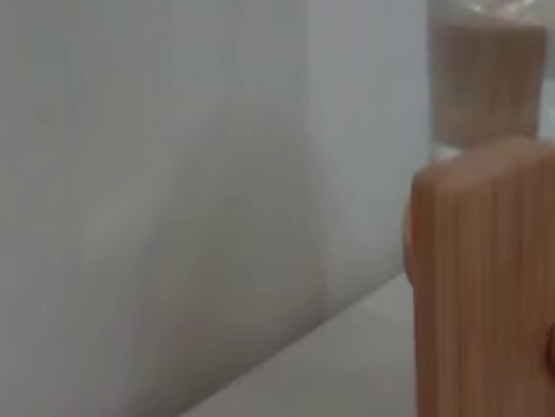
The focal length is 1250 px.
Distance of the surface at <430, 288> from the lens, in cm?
26.6 centimetres
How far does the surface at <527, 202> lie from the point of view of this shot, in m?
0.268 metres
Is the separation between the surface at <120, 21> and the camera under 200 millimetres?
Nope
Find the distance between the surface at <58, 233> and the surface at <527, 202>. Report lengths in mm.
175 millimetres
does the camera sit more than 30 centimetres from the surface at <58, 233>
Yep
